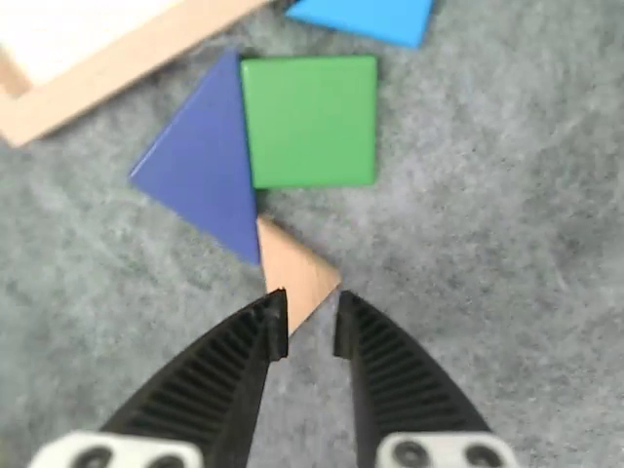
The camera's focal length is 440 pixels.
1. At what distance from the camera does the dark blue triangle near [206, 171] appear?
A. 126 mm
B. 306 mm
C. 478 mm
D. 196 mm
A.
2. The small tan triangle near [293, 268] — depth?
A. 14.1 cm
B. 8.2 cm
A.
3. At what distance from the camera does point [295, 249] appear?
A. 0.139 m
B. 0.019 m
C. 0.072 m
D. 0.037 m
A.
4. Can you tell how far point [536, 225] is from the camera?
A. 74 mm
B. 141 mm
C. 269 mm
B.
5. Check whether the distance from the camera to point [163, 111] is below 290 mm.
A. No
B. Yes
B.
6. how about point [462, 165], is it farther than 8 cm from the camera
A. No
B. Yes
B.
